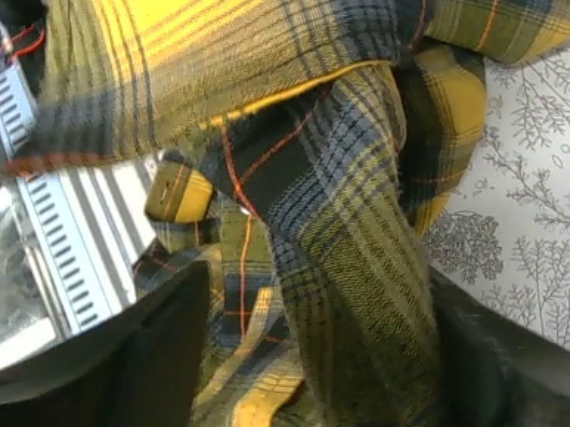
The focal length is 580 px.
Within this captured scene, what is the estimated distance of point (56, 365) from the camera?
0.264 ft

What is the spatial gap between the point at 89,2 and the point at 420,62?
261mm

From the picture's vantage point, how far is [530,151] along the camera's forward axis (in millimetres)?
421

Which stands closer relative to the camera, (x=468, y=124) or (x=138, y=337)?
(x=138, y=337)

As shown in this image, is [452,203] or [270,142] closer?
[270,142]

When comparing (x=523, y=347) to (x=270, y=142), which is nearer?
(x=523, y=347)

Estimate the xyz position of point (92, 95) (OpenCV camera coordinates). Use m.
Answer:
(-0.045, -0.028, 0.135)

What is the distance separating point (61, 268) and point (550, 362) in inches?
19.41

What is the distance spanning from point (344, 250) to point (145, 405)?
4.6cm

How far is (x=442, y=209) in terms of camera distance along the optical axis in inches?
15.97

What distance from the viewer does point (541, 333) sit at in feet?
1.314

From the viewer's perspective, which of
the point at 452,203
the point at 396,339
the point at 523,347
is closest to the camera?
the point at 523,347

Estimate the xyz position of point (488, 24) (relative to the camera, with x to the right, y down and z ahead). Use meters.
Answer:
(0.136, -0.127, 0.377)

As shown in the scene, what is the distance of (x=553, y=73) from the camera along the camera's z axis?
1.393 ft

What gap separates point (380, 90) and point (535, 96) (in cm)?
35.7

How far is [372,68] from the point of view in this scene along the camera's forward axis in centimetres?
11.9

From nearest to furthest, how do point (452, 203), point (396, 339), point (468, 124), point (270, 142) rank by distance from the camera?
point (396, 339), point (270, 142), point (468, 124), point (452, 203)

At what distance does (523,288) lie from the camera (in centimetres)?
40.8

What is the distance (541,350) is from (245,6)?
0.282ft

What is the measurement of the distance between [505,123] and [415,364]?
14.49 inches

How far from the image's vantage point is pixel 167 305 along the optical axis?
107mm

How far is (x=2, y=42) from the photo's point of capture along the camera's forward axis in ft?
1.876

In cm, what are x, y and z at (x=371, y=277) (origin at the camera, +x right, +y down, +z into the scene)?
(1.6, 1.2, 10.8)
